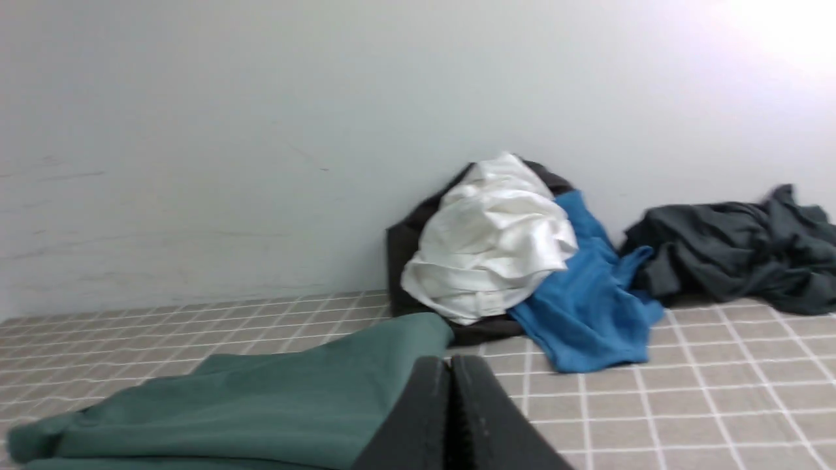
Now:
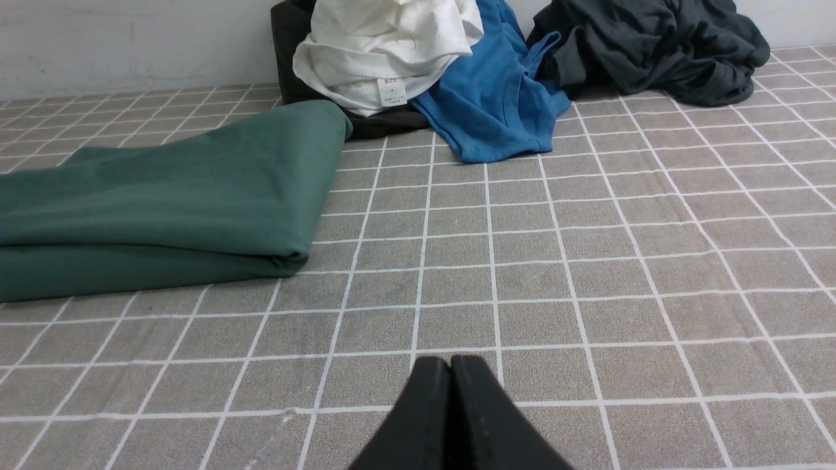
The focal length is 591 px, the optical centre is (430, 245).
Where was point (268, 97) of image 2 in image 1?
[376, 304]
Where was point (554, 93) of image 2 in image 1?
[648, 302]
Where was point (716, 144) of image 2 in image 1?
[821, 356]
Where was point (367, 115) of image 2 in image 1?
[466, 324]
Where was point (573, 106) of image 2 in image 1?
[668, 313]
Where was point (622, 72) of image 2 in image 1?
[716, 283]
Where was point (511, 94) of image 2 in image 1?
[604, 305]
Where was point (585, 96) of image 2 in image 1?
[679, 303]
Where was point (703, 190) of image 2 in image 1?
[810, 408]
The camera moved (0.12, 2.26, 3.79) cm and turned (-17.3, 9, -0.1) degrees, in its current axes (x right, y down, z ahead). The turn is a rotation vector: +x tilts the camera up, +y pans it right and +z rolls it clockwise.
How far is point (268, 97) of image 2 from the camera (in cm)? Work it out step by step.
Same point in image 1: (376, 304)
Lens distortion: small
Without the rotation = (376, 304) rotated by (17.3, -9, 0.1) degrees = (278, 122)
Parallax in y = 122 - 97 = 25 px
Pixels from centre = 122 - 245 = -123 px
Depth = (focal length · move down - pixels from centre · move ahead) / parallax = (591 · 2.26 - (-123) · 3.79) / 25 = (1335.66 - (-466.17)) / 25 = 1801.83 / 25 = 72.1 cm
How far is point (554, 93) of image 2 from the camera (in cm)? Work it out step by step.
Same point in image 1: (648, 302)
Lens distortion: small
Without the rotation = (648, 302) rotated by (17.3, -9, 0.1) degrees = (550, 123)
Parallax in y = 123 - 93 = 30 px
Pixels from centre = 123 - 245 = -122 px
Depth = (focal length · move down - pixels from centre · move ahead) / parallax = (591 · 2.26 - (-122) · 3.79) / 30 = (1335.66 - (-462.38)) / 30 = 1798.04 / 30 = 59.9 cm
